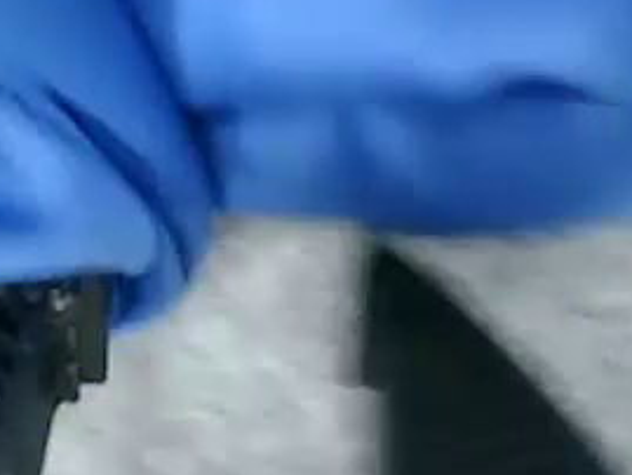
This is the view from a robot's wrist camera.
point (405,69) distance from viewpoint:
13 cm
farther one between point (525,170) and point (339,346):
point (339,346)
point-to-point distance point (172,88)–point (125,130):
1 cm
proximity winner point (214,450) vs point (125,130):
point (125,130)
point (172,88) camera depth:
14 cm
point (273,128) distance to camera:
14 cm
